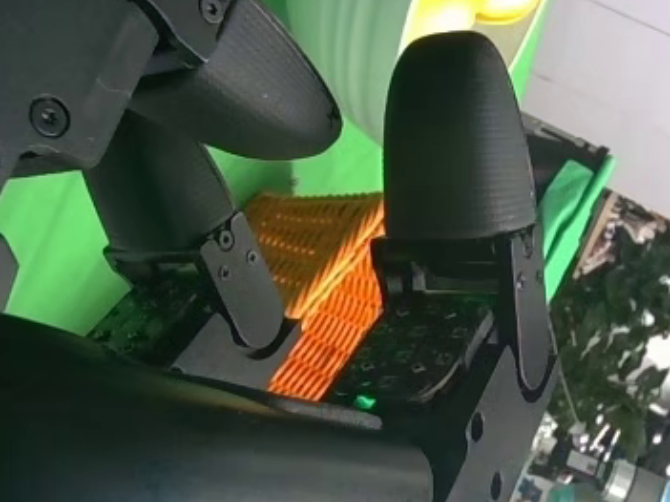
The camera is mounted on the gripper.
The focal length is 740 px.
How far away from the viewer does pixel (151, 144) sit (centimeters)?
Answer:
about 12.6 cm
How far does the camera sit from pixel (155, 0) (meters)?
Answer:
about 0.078 m
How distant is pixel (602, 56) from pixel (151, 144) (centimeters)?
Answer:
about 267.2 cm
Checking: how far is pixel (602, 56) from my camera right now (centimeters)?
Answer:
about 252.4 cm
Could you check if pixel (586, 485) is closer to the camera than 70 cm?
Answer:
nope
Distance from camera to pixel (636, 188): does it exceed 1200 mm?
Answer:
yep
